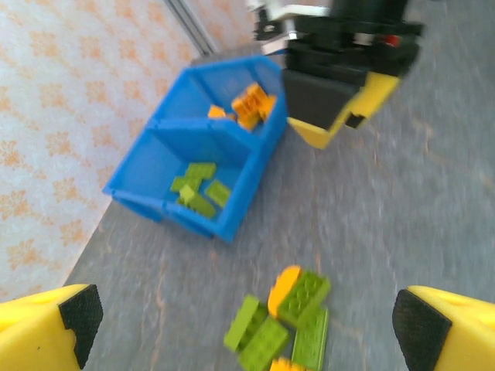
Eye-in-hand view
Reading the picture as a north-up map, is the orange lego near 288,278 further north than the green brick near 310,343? yes
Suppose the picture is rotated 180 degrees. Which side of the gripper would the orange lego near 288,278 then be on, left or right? left
